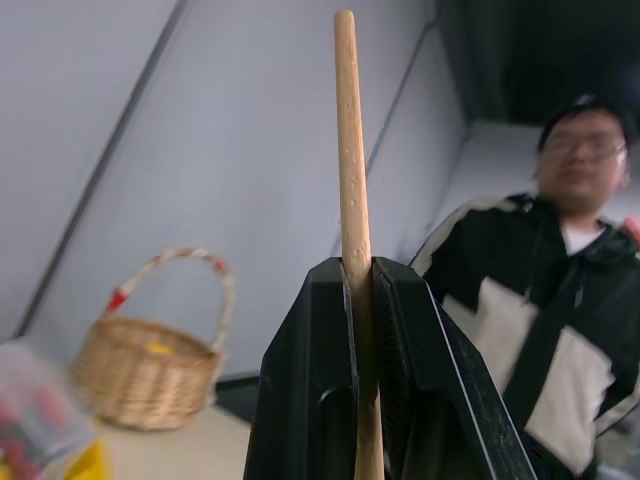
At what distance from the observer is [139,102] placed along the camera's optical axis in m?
0.89

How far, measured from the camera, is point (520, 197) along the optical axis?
878 millimetres

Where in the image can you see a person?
(560,299)

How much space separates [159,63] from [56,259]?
49.4 centimetres

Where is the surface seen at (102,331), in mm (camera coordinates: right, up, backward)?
(-294, -121, -531)

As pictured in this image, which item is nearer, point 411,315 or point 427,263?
point 411,315

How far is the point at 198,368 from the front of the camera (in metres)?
0.57

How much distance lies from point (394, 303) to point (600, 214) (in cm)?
99.3

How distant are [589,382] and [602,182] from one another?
1.367 ft

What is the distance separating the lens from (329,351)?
6.1 centimetres

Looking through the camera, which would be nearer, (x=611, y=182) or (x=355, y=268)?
(x=355, y=268)

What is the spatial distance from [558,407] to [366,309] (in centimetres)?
80.3

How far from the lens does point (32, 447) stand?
29.4 cm

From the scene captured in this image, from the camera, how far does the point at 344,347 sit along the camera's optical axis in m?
0.06

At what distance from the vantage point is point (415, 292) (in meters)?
0.07

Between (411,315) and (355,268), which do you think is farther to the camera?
(355,268)

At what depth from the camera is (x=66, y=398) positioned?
0.34 metres

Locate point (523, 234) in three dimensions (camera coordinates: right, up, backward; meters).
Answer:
(0.433, 0.017, -0.835)
